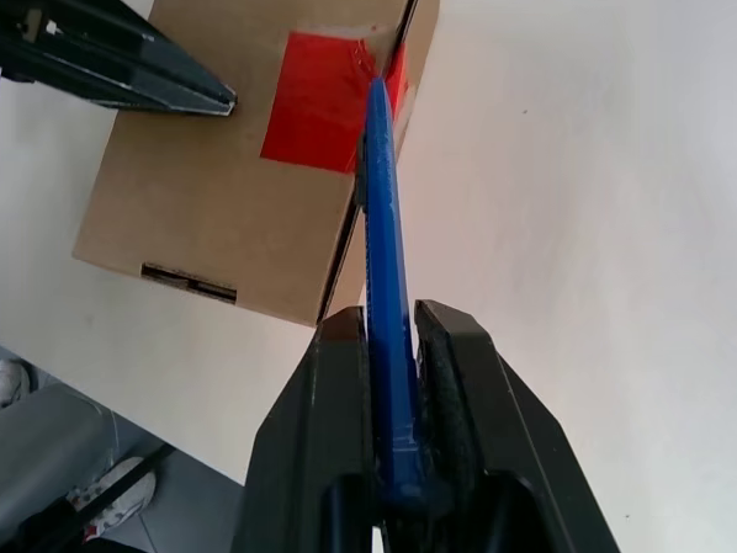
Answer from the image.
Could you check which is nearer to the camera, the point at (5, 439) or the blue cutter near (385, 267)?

The blue cutter near (385, 267)

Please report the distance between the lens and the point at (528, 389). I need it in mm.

Approx. 69 mm

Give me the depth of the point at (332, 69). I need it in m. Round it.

Approx. 0.16 m

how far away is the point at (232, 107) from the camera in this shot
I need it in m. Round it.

Approx. 0.16 m

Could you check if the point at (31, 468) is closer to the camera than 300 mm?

No

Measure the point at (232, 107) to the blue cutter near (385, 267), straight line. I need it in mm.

Approx. 101 mm

